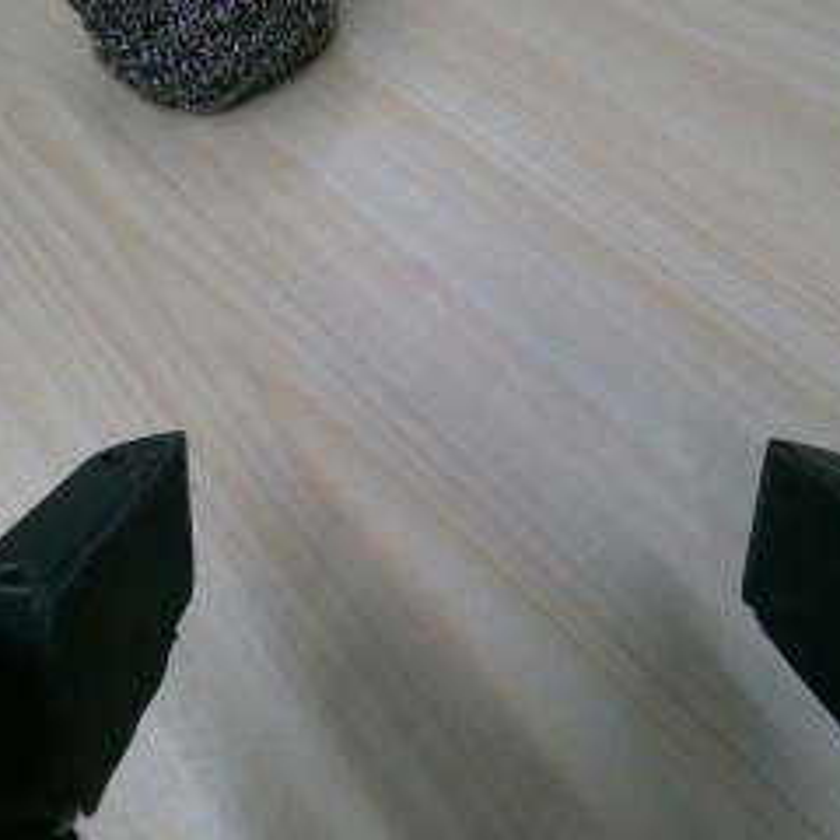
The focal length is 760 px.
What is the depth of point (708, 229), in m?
0.145
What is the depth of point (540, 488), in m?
0.130
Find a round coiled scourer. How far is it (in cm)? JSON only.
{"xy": [201, 54], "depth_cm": 15.9}
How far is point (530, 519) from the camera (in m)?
0.128
